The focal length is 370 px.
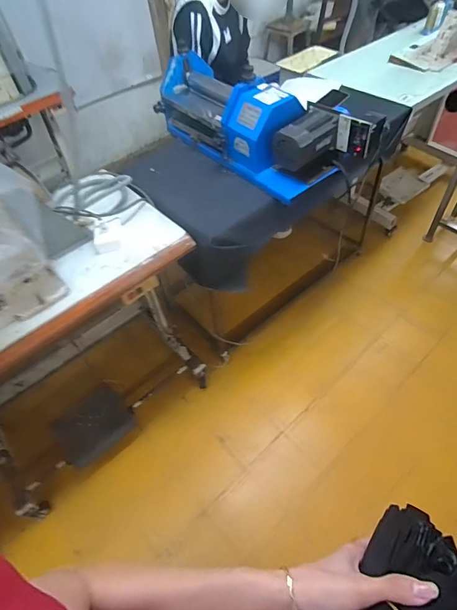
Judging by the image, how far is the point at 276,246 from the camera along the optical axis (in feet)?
5.990

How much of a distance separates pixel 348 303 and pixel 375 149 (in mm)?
797

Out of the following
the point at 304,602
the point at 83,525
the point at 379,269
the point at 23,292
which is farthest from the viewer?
the point at 379,269

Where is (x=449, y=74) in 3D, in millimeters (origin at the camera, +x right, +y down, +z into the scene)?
(915, -953, 1524)

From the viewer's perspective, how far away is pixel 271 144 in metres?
1.076

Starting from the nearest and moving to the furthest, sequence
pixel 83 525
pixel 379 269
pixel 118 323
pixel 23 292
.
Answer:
pixel 23 292 < pixel 83 525 < pixel 118 323 < pixel 379 269

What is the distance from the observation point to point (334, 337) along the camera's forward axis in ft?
5.311

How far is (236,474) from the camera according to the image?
53.21 inches

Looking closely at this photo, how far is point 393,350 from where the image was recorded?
1.596 m

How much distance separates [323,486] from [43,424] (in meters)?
1.047

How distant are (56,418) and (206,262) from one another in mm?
864

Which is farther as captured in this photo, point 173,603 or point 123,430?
point 123,430

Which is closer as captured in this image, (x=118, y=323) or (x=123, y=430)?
(x=123, y=430)

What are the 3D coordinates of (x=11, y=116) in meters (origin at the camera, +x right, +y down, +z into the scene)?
(-1.005, -0.873, 1.708)

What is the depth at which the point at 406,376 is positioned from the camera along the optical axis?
5.041ft

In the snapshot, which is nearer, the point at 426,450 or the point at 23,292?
the point at 23,292

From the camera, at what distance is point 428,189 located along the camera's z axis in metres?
2.106

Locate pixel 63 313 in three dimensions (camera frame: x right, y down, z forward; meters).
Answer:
(-0.391, 0.020, 0.875)

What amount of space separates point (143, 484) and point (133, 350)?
1.674 ft

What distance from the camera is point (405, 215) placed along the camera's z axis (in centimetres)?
203.7

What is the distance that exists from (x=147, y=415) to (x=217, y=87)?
1261 millimetres

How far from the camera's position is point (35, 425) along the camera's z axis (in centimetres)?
136.4

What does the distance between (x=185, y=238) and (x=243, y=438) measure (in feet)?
2.726
